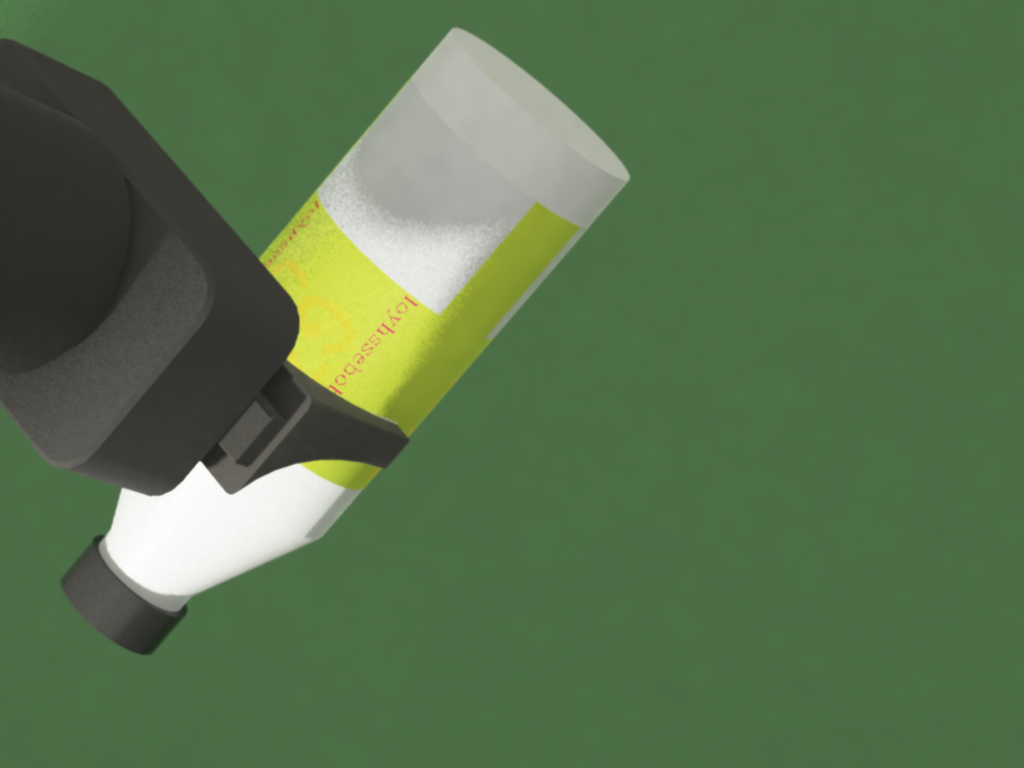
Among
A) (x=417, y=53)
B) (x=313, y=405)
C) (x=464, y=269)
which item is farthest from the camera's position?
(x=417, y=53)

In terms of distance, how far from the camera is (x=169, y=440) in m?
0.742

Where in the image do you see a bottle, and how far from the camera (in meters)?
[373, 314], 0.813 meters

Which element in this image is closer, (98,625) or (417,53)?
(98,625)

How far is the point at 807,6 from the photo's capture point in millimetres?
2011

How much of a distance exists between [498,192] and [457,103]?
0.023m

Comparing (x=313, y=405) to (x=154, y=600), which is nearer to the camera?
(x=313, y=405)

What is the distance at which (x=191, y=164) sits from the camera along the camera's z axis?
2.026 metres

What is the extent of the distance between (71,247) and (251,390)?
0.184 ft

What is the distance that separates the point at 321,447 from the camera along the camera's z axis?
2.603 feet

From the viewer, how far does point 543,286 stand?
1986 millimetres

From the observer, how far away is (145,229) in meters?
0.734

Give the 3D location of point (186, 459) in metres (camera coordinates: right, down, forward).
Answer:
(-0.071, 0.016, 0.751)

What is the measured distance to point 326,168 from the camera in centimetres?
201.7

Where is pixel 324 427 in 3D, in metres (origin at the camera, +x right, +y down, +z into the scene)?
(-0.043, 0.010, 0.783)

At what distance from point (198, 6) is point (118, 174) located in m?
1.332

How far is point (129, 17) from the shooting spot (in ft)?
6.736
